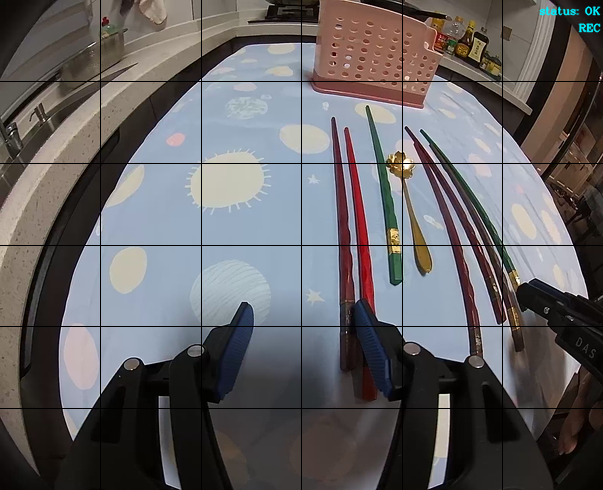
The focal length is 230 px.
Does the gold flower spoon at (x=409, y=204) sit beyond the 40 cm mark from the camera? No.
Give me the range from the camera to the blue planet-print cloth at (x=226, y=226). 15.0 cm.
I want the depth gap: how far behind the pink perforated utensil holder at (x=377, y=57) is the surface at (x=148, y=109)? 3.7 cm.
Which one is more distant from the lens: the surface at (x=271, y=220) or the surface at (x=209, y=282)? The surface at (x=271, y=220).
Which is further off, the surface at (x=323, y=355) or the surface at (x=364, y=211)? The surface at (x=364, y=211).
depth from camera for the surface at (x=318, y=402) 10.0 cm.
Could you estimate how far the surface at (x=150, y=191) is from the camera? 16.2 cm.
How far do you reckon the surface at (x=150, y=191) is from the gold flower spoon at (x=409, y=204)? 21.6 cm.
